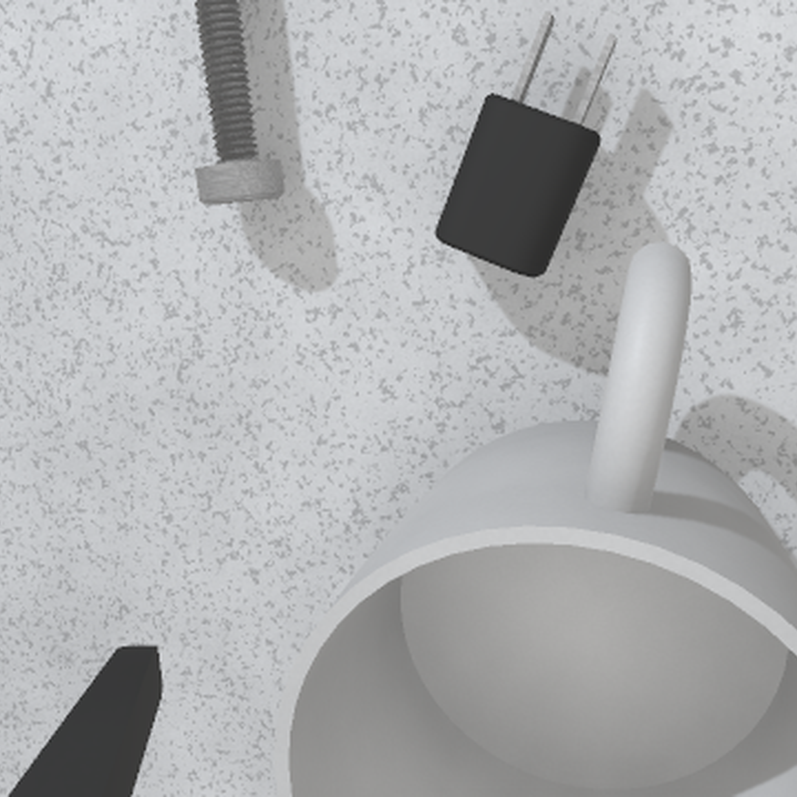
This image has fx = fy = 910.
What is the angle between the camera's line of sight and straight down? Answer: roughly 20°
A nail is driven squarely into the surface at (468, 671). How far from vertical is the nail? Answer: roughly 0°
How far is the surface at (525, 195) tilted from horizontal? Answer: roughly 1°
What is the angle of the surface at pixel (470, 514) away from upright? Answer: roughly 0°
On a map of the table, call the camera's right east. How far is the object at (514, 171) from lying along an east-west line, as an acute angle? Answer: roughly 69°
